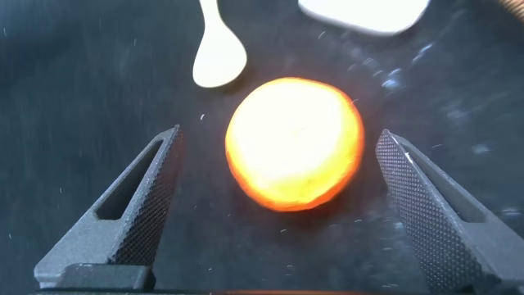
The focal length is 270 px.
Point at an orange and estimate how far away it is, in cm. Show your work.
Pixel: (295, 133)
Edges: (225, 144), (363, 144)
Size in the image = 363 - 225 = 138 px
True size ≈ 7.1 cm
Distance from the camera = focal length * true size / size in the image = 270 * 7.1 / 138 = 13.9 cm
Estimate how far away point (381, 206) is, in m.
0.161
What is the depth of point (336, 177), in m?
0.131
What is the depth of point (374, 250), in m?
0.155
